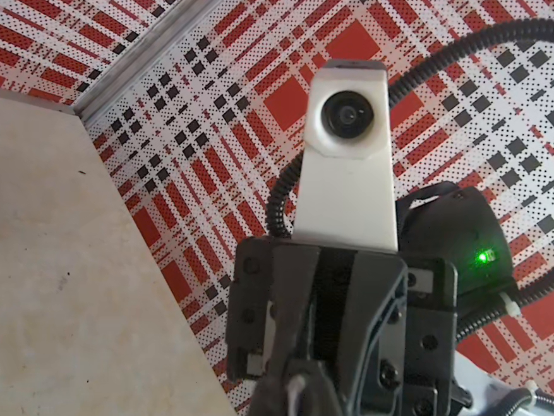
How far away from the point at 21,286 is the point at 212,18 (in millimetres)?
528

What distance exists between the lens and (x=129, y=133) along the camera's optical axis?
84.6 centimetres

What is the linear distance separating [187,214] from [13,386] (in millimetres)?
403

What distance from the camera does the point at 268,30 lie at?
0.750 metres

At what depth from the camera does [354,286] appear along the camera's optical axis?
157 millimetres

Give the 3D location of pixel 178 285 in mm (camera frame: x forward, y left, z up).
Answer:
(817, 180, -130)

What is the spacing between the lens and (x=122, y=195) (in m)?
0.851

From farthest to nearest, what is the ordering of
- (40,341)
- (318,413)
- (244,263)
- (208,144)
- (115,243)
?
(208,144)
(115,243)
(40,341)
(244,263)
(318,413)

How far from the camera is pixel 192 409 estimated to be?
63.1cm

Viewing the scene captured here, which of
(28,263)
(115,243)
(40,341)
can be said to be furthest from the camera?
(115,243)

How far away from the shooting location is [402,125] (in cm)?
68.2

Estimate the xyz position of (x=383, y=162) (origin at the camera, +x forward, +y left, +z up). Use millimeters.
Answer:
(177, -45, 19)

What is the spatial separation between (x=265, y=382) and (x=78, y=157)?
72.6 centimetres

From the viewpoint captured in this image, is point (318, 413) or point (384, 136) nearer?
point (318, 413)

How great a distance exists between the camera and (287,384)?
0.306 feet

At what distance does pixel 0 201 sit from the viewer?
1.816 ft

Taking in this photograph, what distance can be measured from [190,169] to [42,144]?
0.245 meters

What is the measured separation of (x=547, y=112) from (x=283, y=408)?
68.8 centimetres

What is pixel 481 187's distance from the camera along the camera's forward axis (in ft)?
2.126

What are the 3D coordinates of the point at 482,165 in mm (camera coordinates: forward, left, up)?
(646, -319, 63)

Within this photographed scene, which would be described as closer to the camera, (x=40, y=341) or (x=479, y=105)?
(x=40, y=341)

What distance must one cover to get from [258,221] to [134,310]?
241 mm

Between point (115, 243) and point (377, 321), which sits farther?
point (115, 243)
